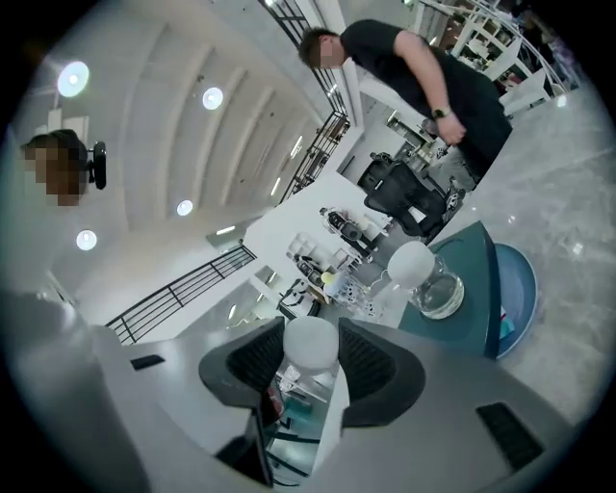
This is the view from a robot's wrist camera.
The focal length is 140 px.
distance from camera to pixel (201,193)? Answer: The camera is 185.0in from pixel (201,193).
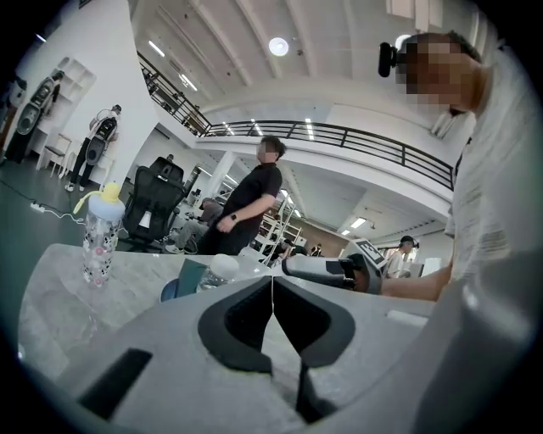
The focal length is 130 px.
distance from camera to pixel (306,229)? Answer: The camera is 220.7in from pixel (306,229).
